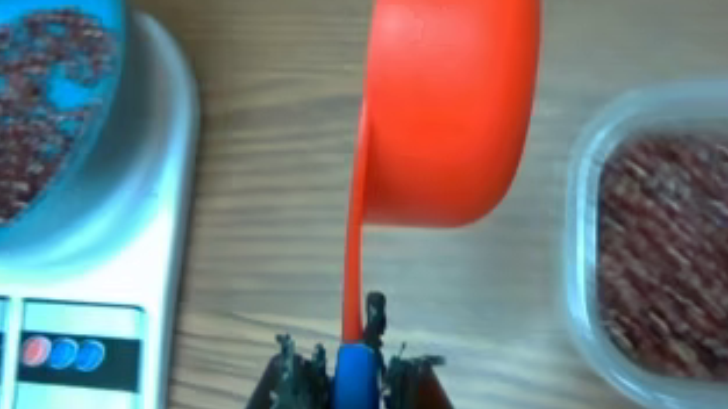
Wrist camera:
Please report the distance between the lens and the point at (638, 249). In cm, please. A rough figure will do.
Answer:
29 cm.
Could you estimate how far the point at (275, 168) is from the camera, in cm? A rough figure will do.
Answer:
Estimated at 38 cm.
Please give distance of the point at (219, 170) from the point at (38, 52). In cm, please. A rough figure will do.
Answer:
Somewhere around 11 cm.
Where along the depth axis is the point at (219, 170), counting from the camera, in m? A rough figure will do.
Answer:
That's 0.39 m.
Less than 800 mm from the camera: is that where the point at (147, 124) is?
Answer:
yes
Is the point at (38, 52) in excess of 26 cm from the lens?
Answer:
yes
